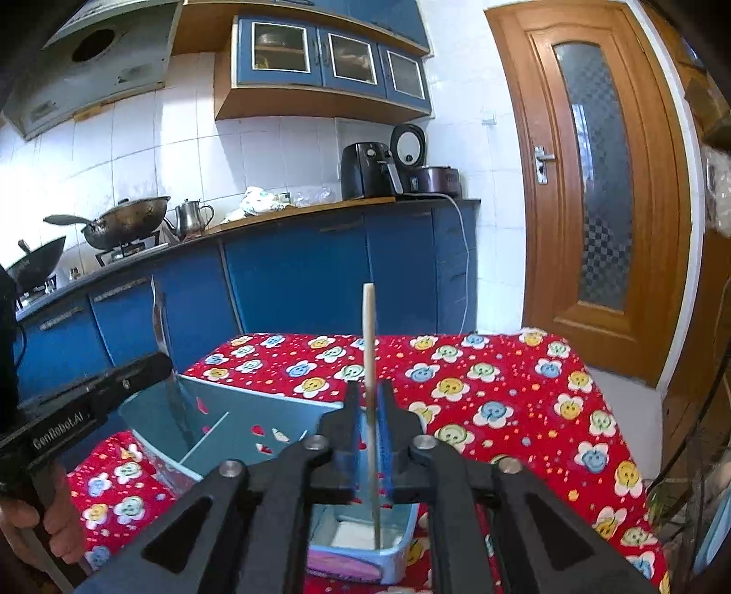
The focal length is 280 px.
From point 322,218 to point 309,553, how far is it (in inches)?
31.60

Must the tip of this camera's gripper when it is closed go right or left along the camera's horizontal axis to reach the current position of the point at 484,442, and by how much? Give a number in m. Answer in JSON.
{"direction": "right", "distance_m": 0.100}

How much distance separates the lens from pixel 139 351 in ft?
1.709

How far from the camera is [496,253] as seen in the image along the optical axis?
1.337 metres

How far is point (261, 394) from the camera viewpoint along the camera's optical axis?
0.149 meters

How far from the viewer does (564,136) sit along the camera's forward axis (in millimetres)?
804

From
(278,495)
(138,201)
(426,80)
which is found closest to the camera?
(278,495)

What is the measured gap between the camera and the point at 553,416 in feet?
0.712

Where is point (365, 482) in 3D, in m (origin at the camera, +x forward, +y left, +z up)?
(0.152, 0.001, -0.102)

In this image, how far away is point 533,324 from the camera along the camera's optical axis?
126.5 centimetres

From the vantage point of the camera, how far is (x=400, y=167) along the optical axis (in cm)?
124.8

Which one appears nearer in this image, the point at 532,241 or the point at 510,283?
the point at 532,241

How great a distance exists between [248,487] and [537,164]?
1424 mm

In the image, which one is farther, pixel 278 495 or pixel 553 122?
pixel 553 122

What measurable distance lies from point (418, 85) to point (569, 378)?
161.2 centimetres

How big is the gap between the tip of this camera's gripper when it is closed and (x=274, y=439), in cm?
7.7

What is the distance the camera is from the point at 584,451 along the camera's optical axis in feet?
0.545

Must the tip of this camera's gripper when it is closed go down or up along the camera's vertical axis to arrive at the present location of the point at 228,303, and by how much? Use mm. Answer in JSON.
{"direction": "up", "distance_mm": 73}

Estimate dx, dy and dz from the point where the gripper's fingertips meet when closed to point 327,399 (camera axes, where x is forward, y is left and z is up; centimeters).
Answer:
(17.3, 4.4, -5.4)

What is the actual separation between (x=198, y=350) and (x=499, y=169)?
1461 mm

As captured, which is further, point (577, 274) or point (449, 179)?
point (449, 179)

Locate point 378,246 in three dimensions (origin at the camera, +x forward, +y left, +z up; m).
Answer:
(0.953, -0.041, 0.249)

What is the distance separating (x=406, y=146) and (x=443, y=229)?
57.4 centimetres

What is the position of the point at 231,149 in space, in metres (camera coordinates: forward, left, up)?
(0.952, 0.584, 0.727)

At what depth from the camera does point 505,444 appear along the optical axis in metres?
0.202

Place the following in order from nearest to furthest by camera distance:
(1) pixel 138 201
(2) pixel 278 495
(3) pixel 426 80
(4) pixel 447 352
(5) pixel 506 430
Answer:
(2) pixel 278 495
(5) pixel 506 430
(4) pixel 447 352
(1) pixel 138 201
(3) pixel 426 80

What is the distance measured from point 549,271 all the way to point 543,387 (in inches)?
44.46
